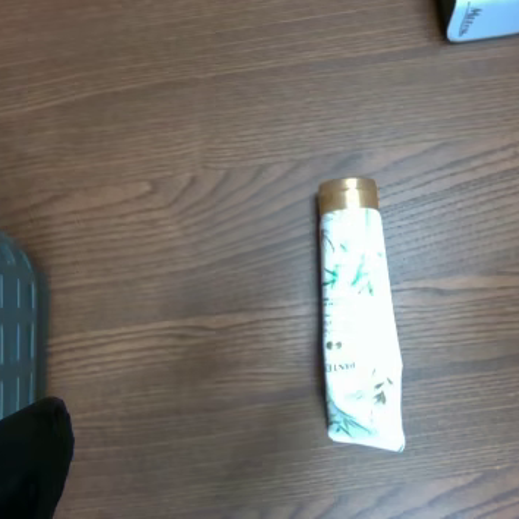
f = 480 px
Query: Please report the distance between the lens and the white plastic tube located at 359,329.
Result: Close to 35.6 cm.
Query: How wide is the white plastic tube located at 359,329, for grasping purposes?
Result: It's about 5.4 cm across.
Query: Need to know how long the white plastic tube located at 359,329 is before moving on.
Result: Roughly 20.1 cm at its longest.
